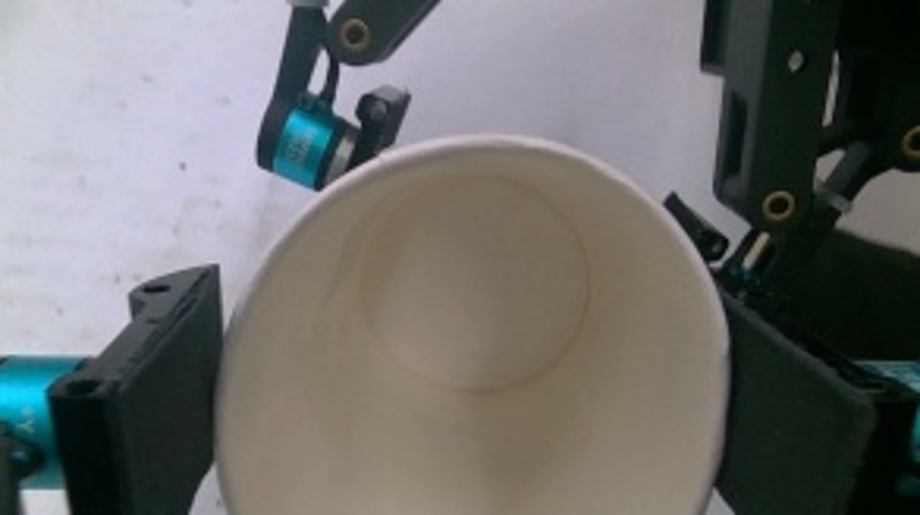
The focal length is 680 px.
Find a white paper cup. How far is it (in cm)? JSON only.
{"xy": [475, 362], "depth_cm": 14.0}
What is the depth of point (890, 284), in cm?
32.9
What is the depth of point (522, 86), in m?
0.260
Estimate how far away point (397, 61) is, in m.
0.264
